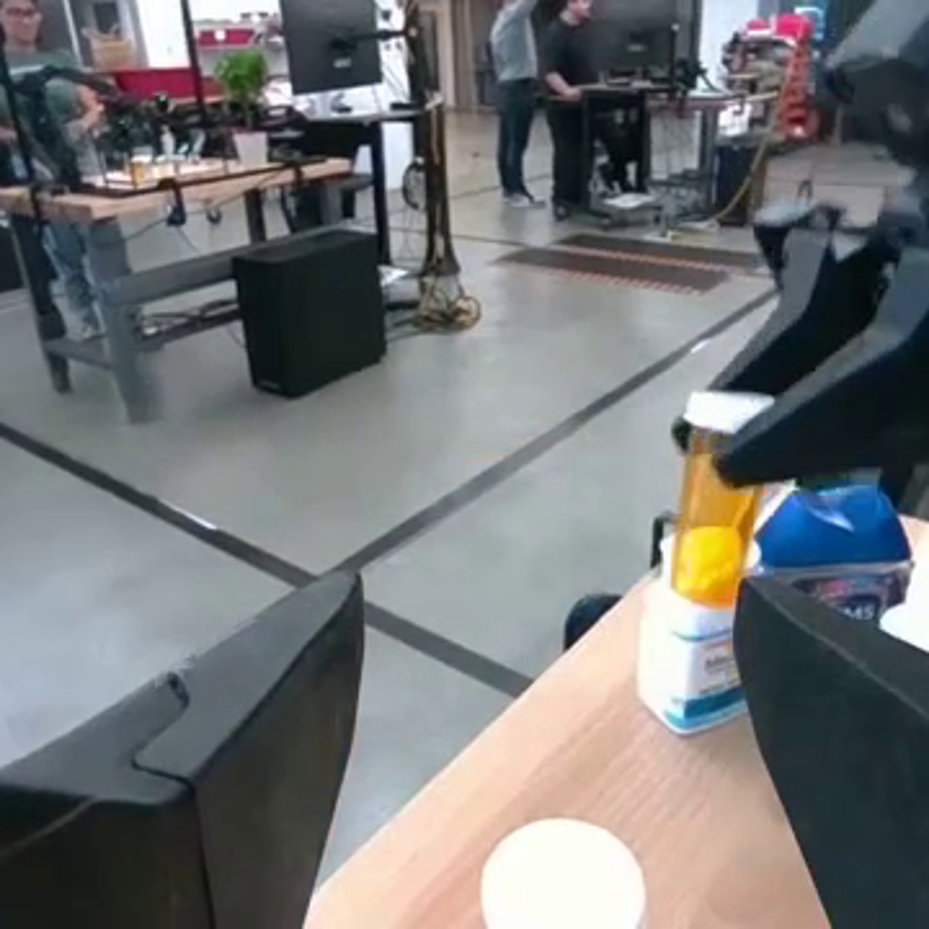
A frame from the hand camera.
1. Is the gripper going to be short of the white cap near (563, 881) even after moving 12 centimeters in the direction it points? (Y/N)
N
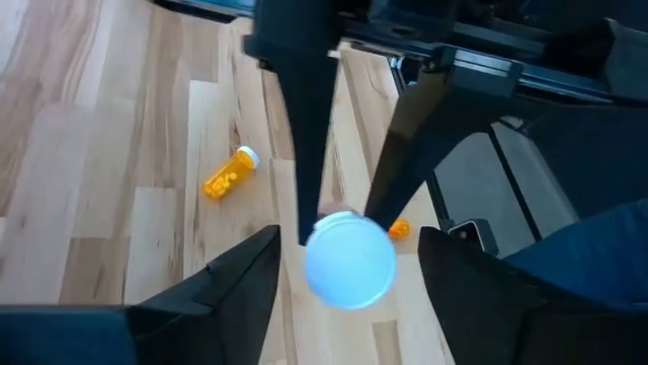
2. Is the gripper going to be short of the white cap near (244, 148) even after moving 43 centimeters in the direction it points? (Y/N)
N
